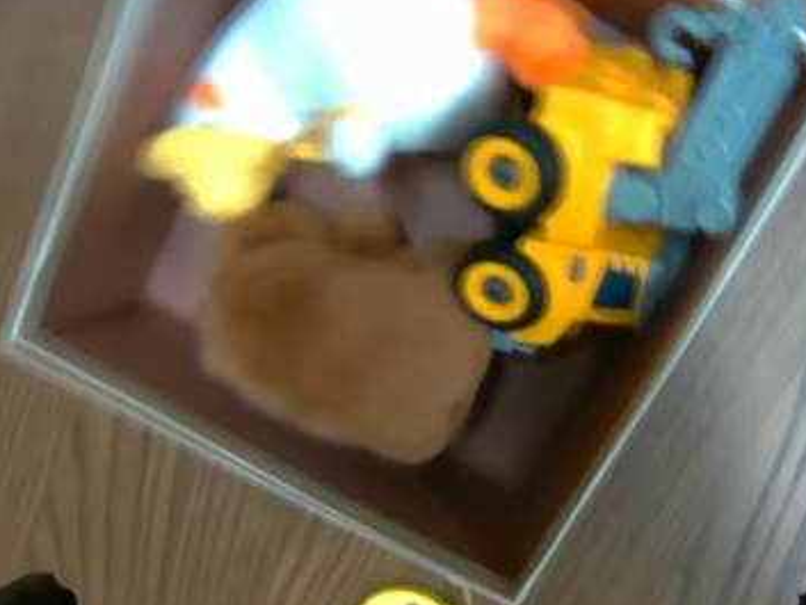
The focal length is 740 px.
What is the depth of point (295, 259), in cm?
25.4
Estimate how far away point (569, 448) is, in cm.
28.5
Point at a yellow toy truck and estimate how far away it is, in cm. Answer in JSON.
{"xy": [571, 270], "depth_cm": 23.6}
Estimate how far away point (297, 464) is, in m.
0.26
